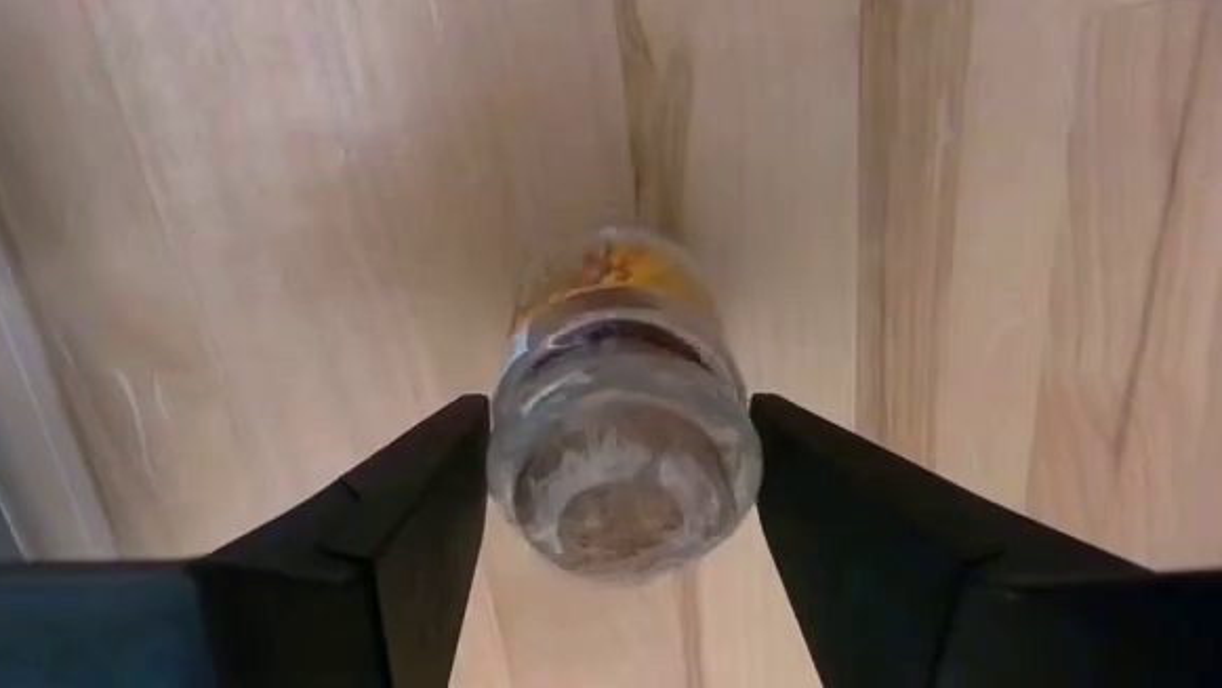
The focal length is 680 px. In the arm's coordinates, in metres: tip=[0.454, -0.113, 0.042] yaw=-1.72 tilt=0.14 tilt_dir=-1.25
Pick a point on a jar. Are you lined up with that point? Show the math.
Jar: at (625, 442)
Where the gripper would land: (617, 435)
Offset right in the picture ~ -0.003 m
Offset up in the picture ~ 0.009 m
Picture right, in the arm's axes = (cos(yaw), sin(yaw)) = (cos(-1.72), sin(-1.72)) = (-0.149, -0.989)
Picture up, in the arm's axes = (-sin(yaw), cos(yaw)) = (0.989, -0.149)
Move = offset right * picture right + offset up * picture up = -0.003 * (-0.149, -0.989) + 0.009 * (0.989, -0.149) = (0.009, 0.002) m
Target = tip + move = (0.454, -0.113) + (0.009, 0.002) = (0.463, -0.111) m
Length of the move = sqrt(0.009**2 + 0.002**2) = 0.009 m
Lined up (within 0.02 m)? 0.009 < 0.02, so yes
